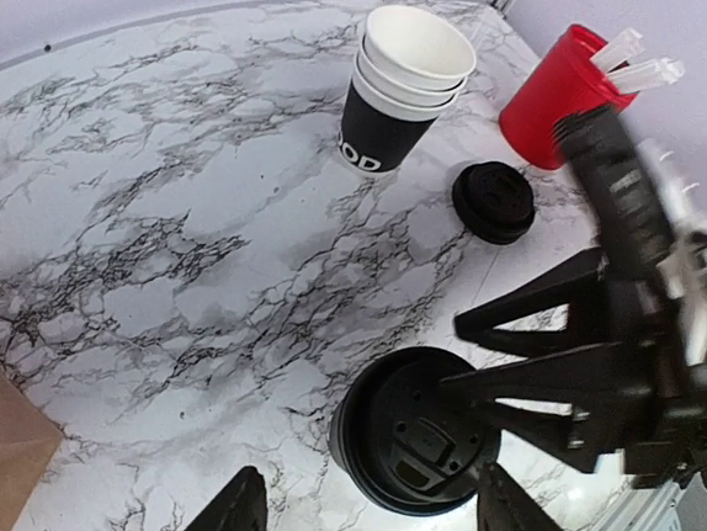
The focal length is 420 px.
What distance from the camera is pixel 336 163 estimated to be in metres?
0.383

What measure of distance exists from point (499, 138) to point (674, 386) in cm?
41.3

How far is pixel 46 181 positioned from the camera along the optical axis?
0.297 m

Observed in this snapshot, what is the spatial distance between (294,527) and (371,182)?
0.980 feet

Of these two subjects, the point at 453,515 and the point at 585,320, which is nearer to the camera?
the point at 585,320

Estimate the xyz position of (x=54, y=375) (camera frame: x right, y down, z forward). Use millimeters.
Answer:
(-220, 79, 245)

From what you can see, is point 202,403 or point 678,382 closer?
point 678,382

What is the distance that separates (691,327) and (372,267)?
25.9cm

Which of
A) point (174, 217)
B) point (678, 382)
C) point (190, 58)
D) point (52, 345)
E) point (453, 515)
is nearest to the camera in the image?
point (678, 382)

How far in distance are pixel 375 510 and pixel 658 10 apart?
2.437 feet

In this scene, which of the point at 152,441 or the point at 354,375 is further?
the point at 354,375

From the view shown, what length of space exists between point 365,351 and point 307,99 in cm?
26.2

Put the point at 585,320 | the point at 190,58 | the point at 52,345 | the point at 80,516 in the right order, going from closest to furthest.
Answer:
the point at 585,320 → the point at 80,516 → the point at 52,345 → the point at 190,58

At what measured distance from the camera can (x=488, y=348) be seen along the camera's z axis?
20.7cm

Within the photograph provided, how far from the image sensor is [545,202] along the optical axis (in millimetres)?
444

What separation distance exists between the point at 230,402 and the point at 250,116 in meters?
0.263

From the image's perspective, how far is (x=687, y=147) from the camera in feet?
1.578

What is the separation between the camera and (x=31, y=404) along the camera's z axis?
9.00 inches

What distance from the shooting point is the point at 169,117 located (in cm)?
35.6

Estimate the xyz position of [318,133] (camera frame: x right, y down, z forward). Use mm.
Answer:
(-35, -128, 392)

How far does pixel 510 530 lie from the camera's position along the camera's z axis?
64 mm

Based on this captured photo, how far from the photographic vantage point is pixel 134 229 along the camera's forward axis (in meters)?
0.306

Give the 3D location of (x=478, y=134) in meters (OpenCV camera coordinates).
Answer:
(0.145, -0.153, 0.456)
